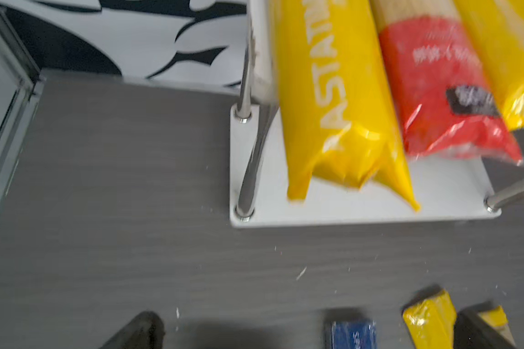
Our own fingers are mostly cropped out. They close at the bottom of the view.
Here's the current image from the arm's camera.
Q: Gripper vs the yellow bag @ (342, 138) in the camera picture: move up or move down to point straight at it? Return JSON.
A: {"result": "up"}
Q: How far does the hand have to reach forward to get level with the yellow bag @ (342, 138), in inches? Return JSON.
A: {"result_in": 2.8}
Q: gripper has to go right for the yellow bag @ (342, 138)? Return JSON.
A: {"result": true}
